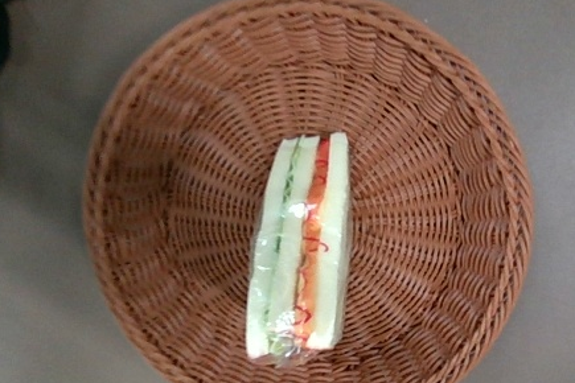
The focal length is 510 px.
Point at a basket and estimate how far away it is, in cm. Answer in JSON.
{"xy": [464, 217], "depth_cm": 36.3}
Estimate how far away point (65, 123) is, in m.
0.376
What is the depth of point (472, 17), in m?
0.343
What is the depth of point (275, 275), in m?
0.288
